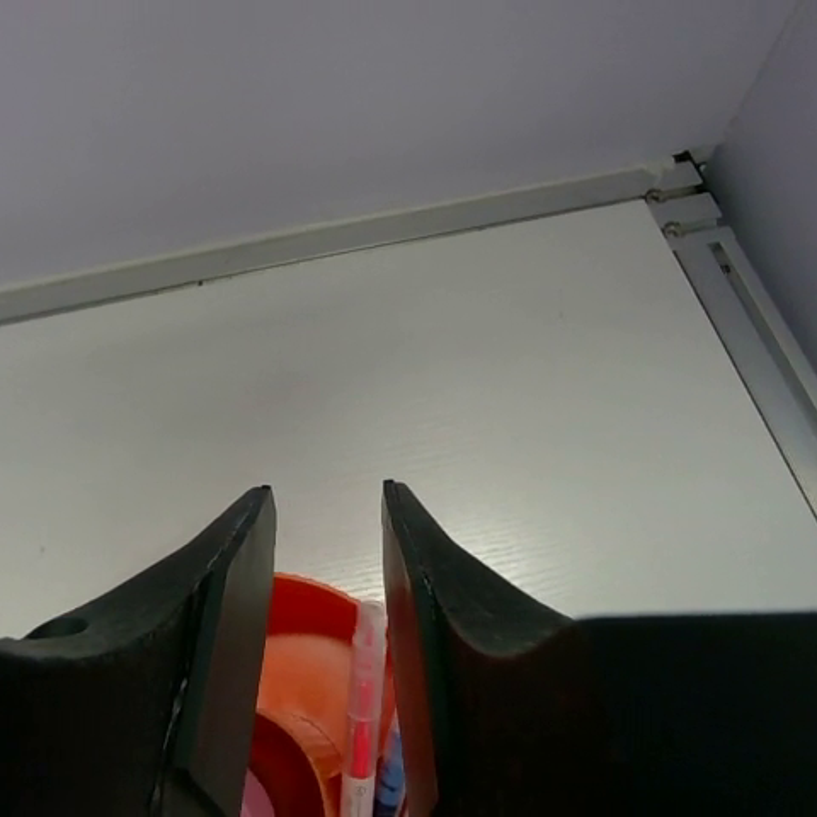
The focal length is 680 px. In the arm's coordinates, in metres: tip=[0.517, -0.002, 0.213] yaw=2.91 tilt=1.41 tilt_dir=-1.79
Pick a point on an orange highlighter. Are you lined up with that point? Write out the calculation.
Orange highlighter: pixel (371, 630)
Spot straight below the gripper: (353, 612)
Error right in the image ≈ 0.006 m
Error up in the image ≈ -0.006 m
Image right, in the arm's axes = (cos(yaw), sin(yaw)) = (cos(2.91), sin(2.91)) = (-0.973, 0.230)
Image up, in the arm's axes = (-sin(yaw), cos(yaw)) = (-0.230, -0.973)
Move = error right * image right + error up * image up = 0.006 * (-0.973, 0.230) + (-0.006) * (-0.230, -0.973) = (-0.004, 0.007) m
New position = tip + move = (0.517, -0.002) + (-0.004, 0.007) = (0.513, 0.005) m
Distance to move = sqrt((-0.004)^2 + 0.007^2) = 0.008 m
Lined up (within 0.02 m)? 0.008 < 0.02, so yes
